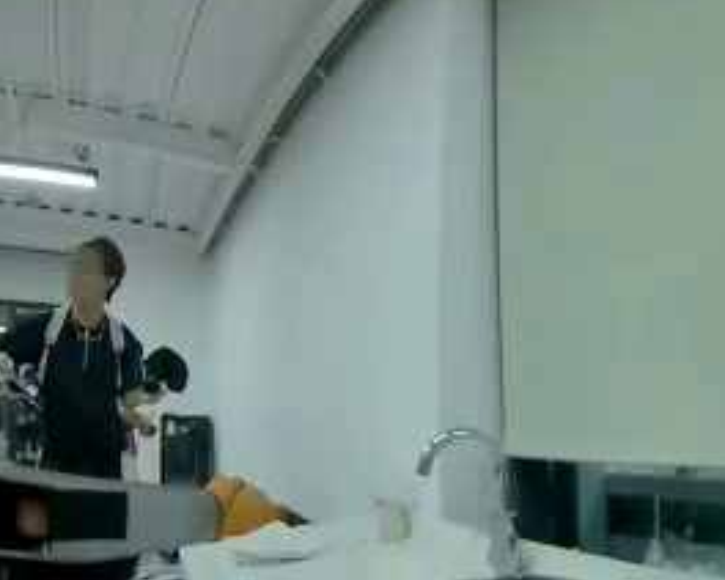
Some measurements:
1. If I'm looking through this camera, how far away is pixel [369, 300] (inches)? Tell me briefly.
The distance between the lens and pixel [369, 300] is 48.6 in.
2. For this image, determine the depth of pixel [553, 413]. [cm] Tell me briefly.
Measured from the camera, pixel [553, 413] is 79.6 cm away.
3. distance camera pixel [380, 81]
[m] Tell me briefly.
The z-distance from the camera to pixel [380, 81] is 1.496 m.
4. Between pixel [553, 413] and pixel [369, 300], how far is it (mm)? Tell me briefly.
As the crow flies, pixel [369, 300] to pixel [553, 413] is 626 mm.
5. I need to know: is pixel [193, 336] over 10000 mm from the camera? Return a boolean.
false
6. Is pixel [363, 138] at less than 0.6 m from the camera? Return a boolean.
false
